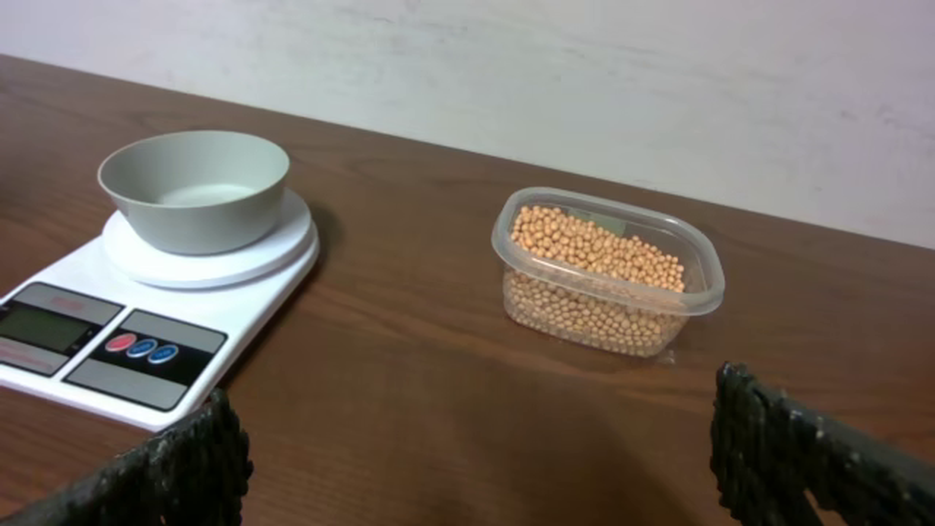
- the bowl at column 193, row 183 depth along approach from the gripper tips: 29.9 centimetres.
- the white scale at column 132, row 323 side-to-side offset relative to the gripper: 20.6 centimetres left.
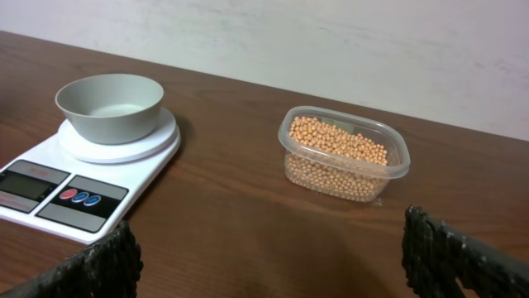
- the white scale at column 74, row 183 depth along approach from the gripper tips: 17.5 centimetres.
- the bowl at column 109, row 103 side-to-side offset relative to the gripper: 21.9 centimetres left.
